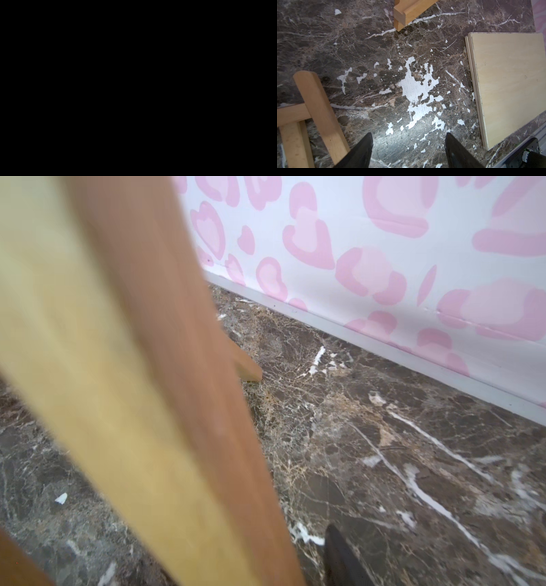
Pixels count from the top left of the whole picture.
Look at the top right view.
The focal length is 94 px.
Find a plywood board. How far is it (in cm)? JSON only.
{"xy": [507, 81], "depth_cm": 30.3}
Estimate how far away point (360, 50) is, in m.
0.169
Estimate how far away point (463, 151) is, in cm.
7.0
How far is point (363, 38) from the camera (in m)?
0.172
